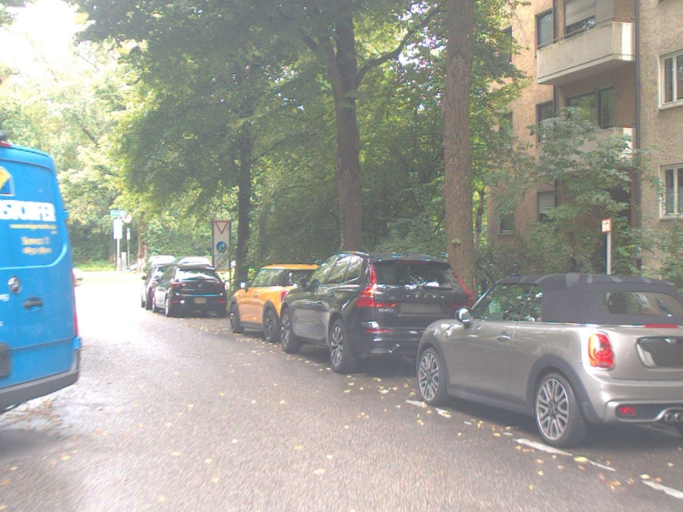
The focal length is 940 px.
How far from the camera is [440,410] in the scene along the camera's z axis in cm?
989

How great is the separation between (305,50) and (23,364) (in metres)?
16.7

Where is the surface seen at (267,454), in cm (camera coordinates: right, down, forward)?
(-58, 149, 745)

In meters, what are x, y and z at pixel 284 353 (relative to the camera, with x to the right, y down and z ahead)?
(-0.93, 1.52, 15.41)

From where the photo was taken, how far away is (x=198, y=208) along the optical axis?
116 ft

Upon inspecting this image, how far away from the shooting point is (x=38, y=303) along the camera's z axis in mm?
7240

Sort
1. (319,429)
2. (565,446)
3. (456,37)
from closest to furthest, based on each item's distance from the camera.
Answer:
(565,446) < (319,429) < (456,37)

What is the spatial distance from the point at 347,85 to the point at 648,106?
8.62 m

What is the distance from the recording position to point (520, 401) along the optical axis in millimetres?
8769

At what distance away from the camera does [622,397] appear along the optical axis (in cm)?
762

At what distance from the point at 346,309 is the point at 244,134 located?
64.3ft

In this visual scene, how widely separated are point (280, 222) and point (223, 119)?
9.69 meters

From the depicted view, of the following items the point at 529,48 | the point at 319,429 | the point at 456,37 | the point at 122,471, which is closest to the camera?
the point at 122,471

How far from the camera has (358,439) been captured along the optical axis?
26.6 feet

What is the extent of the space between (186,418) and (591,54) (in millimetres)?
20740

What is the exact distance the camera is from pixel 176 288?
26802mm

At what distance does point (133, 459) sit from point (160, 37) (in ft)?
53.0

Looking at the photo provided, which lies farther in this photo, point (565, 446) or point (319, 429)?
point (319, 429)

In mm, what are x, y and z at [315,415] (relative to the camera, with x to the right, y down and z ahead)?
(-259, 1512, 9425)

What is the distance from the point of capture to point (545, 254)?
63.9ft

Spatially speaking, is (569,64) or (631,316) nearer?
(631,316)

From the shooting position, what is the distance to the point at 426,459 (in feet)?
24.2

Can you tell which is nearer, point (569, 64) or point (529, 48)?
point (569, 64)
